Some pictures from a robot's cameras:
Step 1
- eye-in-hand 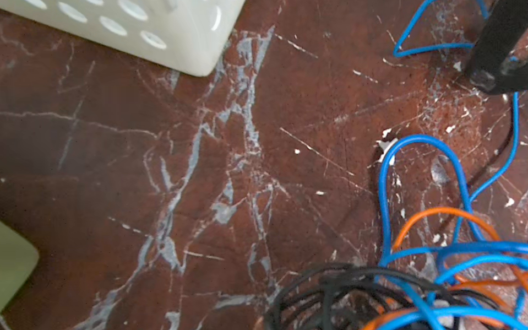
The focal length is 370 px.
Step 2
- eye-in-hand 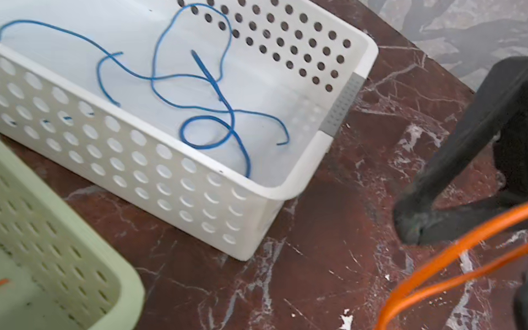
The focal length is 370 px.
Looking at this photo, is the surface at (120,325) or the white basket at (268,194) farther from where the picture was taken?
the white basket at (268,194)

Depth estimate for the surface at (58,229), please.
~17.2 cm

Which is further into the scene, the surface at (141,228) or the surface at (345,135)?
the surface at (345,135)

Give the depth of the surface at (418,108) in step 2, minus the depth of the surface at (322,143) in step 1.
27.7 cm

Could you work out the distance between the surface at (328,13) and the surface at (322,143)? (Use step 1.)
~5.9 cm

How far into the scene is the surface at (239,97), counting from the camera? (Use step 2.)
~36.2 cm

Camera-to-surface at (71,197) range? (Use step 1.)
~15.7 cm

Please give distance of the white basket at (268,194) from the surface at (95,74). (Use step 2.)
~21.3 cm

